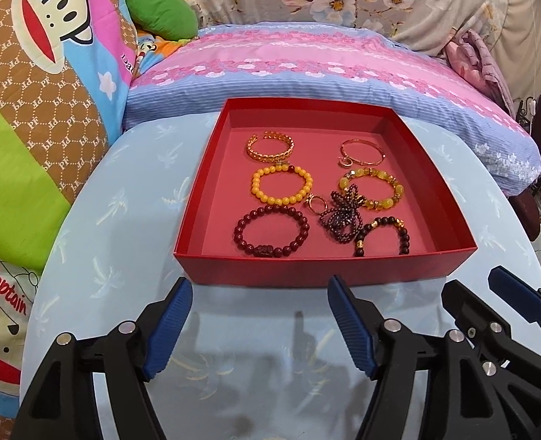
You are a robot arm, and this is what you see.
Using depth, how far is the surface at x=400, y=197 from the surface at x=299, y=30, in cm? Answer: Looks like 92.1 centimetres.
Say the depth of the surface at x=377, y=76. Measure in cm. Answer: Estimated at 43.4 centimetres.
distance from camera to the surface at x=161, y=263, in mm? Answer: It's roughly 197 millimetres from the lens.
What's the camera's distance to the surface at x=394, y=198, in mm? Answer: Roughly 234 millimetres.
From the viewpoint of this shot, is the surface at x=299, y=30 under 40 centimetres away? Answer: No.
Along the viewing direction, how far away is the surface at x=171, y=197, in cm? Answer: 24.6 centimetres or so.
